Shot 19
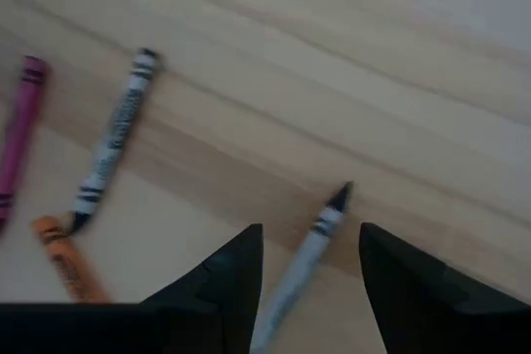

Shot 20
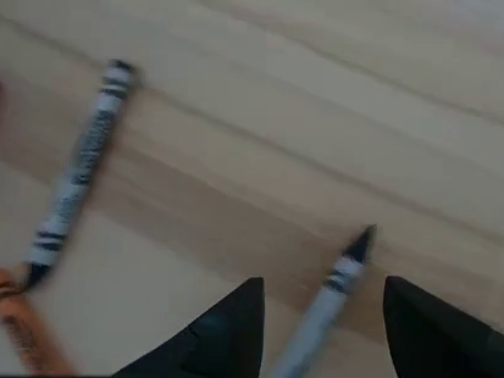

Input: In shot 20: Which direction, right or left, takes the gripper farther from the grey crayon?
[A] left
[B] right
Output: B
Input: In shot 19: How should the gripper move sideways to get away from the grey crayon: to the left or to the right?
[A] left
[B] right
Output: B
